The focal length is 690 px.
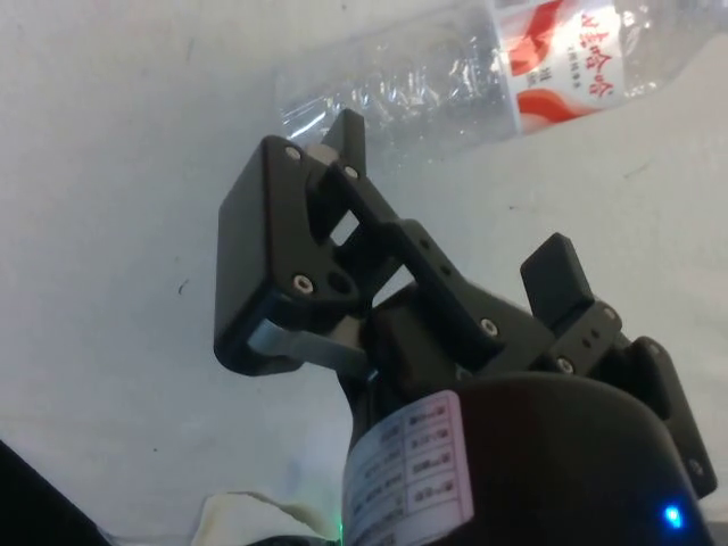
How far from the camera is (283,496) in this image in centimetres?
66.8

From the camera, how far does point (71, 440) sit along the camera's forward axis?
1.988ft

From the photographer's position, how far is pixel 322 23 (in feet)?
1.139

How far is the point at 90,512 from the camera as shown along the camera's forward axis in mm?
697

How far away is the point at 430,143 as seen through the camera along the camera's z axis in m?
0.396

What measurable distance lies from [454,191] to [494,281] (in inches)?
3.33

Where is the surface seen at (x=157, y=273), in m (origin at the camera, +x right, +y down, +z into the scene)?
(-0.140, -0.008, 0.466)

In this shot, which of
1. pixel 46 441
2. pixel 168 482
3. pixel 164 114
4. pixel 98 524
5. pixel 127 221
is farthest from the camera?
pixel 98 524

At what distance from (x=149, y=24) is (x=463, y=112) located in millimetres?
163

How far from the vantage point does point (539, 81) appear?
0.998 feet

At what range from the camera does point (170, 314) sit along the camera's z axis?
495 millimetres

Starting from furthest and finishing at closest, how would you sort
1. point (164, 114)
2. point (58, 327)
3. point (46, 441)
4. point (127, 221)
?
point (46, 441), point (58, 327), point (127, 221), point (164, 114)

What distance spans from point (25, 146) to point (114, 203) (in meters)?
0.057

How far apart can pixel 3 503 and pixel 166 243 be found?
41.9cm

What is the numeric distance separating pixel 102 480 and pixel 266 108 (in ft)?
1.429

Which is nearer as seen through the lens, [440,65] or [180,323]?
[440,65]

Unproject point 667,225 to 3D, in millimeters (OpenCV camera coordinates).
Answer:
(192, -38, 445)

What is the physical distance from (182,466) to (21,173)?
0.329 metres

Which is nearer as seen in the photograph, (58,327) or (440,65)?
(440,65)

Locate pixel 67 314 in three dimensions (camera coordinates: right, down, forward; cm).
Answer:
(-21.1, 2.1, 49.3)

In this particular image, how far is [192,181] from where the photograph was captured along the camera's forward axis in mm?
413

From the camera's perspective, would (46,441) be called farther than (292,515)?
No

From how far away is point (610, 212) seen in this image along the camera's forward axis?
43.6 cm
